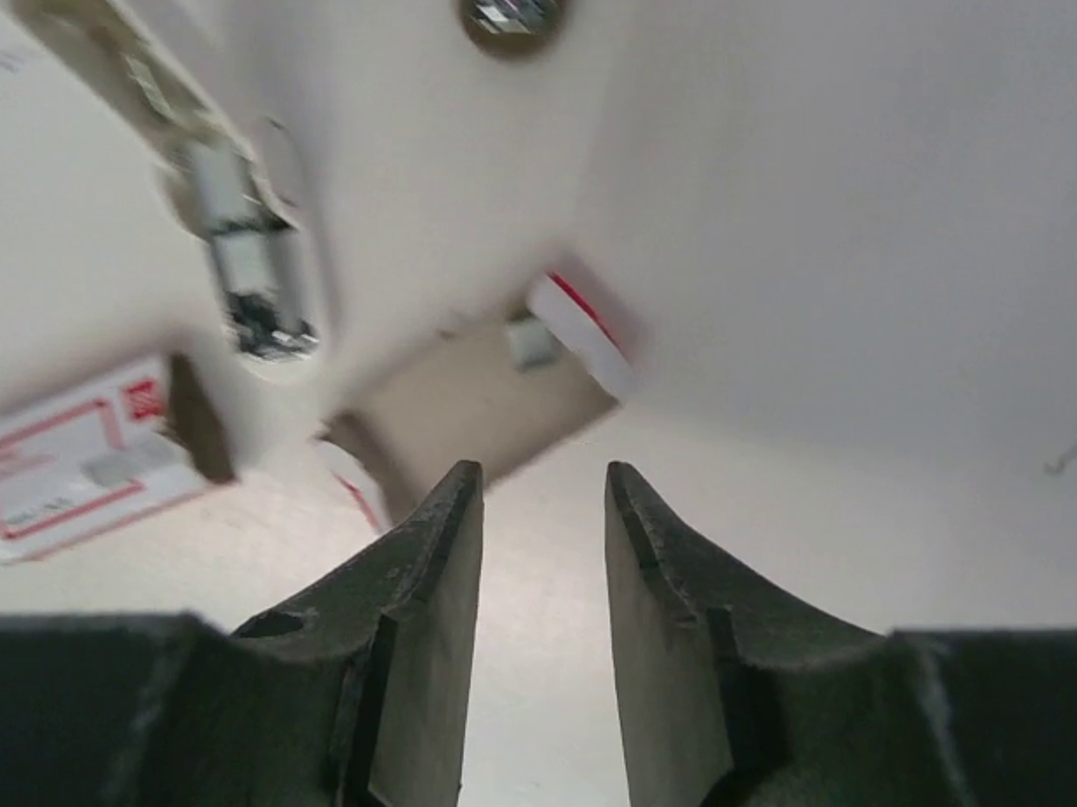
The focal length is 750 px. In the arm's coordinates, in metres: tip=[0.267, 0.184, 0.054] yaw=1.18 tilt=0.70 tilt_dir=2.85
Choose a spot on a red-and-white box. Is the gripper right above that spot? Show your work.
Red-and-white box: at (112, 450)
Going straight down, the gripper lands at: (559, 416)
Error right in the image ≈ -0.115 m
Error up in the image ≈ -0.006 m
Image right, in the arm's axes = (cos(yaw), sin(yaw)) = (cos(1.18), sin(1.18)) = (0.381, 0.925)
Image up, in the arm's axes = (-sin(yaw), cos(yaw)) = (-0.925, 0.381)
Move = error right × image right + error up × image up = -0.115 × (0.381, 0.925) + (-0.006) × (-0.925, 0.381) = (-0.038, -0.109) m
Target = tip + move = (0.267, 0.184) + (-0.038, -0.109) = (0.229, 0.075) m
Distance to move = √((-0.038)² + (-0.109)²) = 0.115 m
Lined up (within 0.02 m)? 0.115 ≥ 0.02, so no
